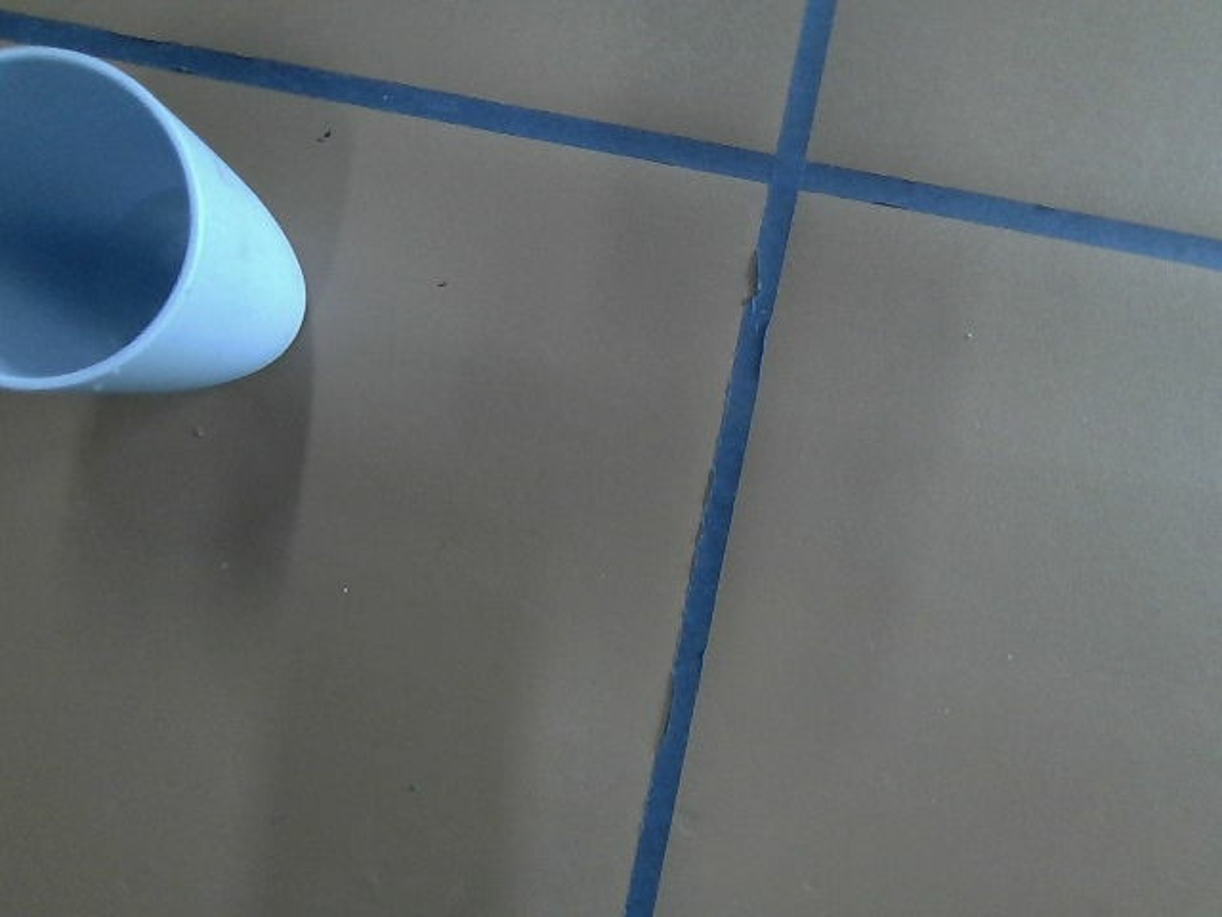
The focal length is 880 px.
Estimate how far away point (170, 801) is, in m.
0.31
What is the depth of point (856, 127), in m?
0.30
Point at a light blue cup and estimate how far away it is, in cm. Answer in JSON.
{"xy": [149, 277], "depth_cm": 29.0}
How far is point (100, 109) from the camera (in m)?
0.22
